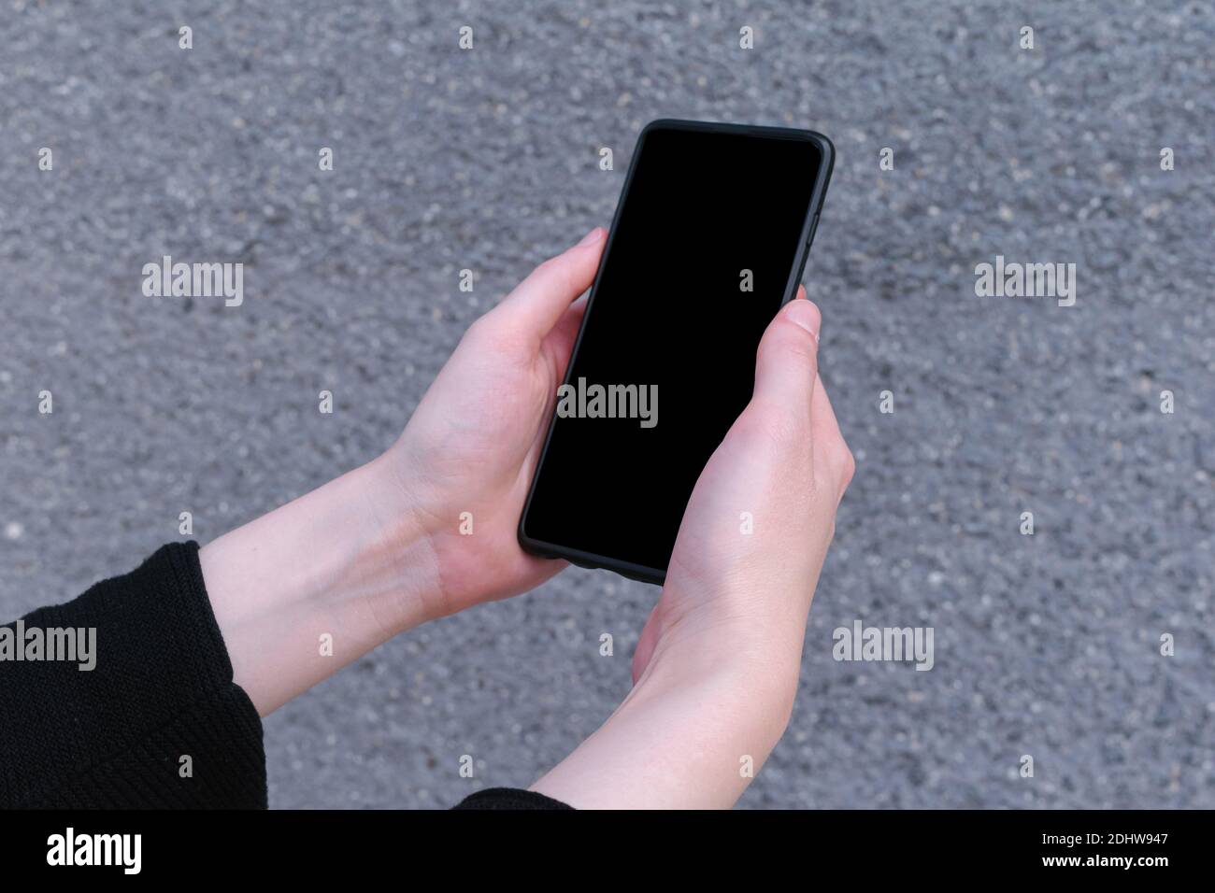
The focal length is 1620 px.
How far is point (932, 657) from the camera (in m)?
0.67
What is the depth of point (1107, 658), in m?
0.66
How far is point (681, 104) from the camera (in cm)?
68.5
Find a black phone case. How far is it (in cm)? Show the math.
Pixel: (789, 297)
Edge pixels: (559, 556), (764, 129)
Apparent size = √((764 - 559)² + (556 - 129)²) = 474 px
Physical size ≈ 15.9 cm
Depth = focal length × physical size / apparent size = 1620 × 15.9 / 474 = 54.3 cm
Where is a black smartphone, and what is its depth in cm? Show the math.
Pixel: (672, 335)
Edge pixels: (578, 561), (760, 128)
Apparent size = √((760 - 578)² + (561 - 128)²) = 470 px
Physical size ≈ 16.1 cm
Depth = focal length × physical size / apparent size = 1620 × 16.1 / 470 = 55.5 cm
